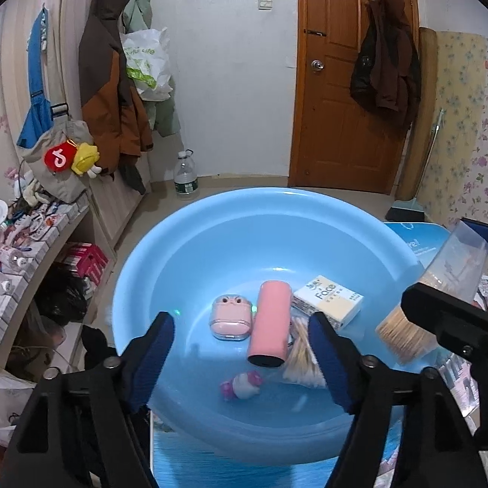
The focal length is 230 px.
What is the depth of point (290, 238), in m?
0.266
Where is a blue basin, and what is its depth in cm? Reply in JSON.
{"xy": [152, 278], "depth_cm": 18.6}
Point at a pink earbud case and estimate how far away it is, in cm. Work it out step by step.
Location: (231, 317)
Edges: (210, 315), (252, 319)
Size in the image = sqrt((252 - 210)^2 + (319 - 315)^2) = 42 px
Physical size: about 4.0 cm
Distance = focal length * physical size / size in the image = 230 * 4.0 / 42 = 21.9 cm
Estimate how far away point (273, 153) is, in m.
1.461
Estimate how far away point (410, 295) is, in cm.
7.6
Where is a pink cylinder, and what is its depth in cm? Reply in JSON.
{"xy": [270, 325], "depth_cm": 20.3}
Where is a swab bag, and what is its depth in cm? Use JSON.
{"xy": [302, 357], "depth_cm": 17.5}
